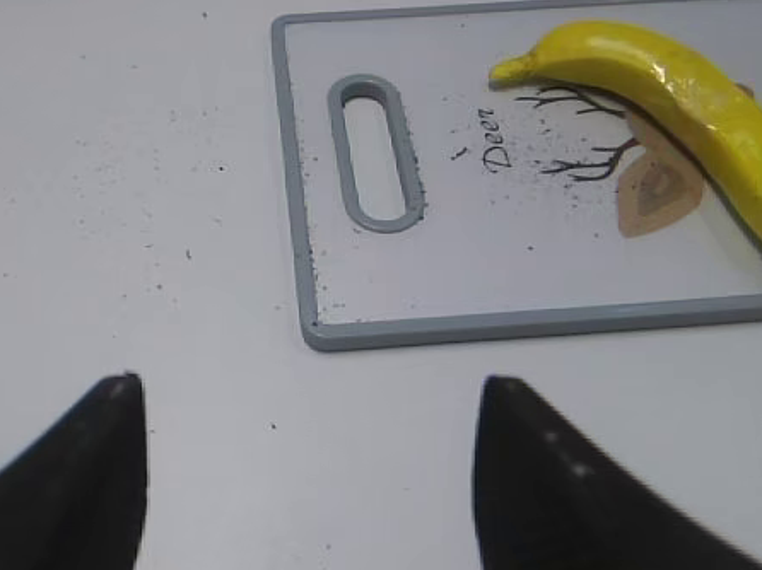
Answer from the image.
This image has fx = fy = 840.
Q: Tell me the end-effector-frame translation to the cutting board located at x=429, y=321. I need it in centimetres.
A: 5.6 cm to the right, then 10.5 cm down, then 23.7 cm forward
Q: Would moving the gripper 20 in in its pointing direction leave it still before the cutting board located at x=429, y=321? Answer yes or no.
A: No
